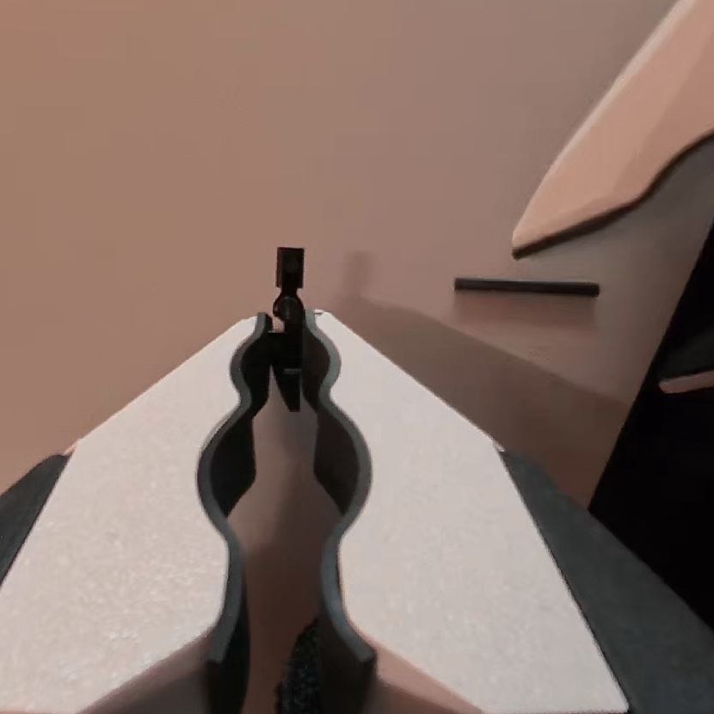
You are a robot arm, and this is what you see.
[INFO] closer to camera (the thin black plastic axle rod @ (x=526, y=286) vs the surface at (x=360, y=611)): the surface at (x=360, y=611)
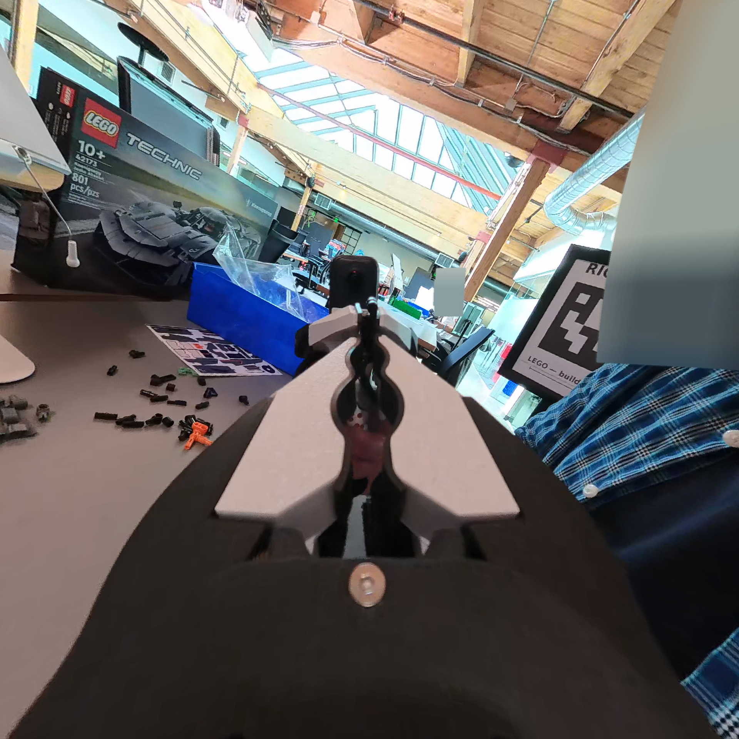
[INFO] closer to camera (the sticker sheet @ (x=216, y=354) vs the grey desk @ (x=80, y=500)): the grey desk
